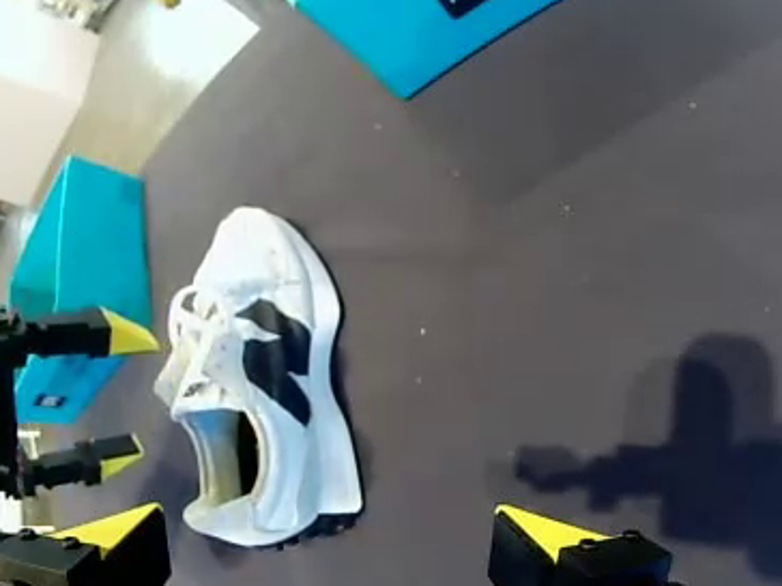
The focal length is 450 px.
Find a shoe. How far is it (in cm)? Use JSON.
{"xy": [245, 389], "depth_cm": 29.3}
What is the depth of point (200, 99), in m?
0.601
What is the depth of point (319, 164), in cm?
40.8
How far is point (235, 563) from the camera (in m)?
0.411
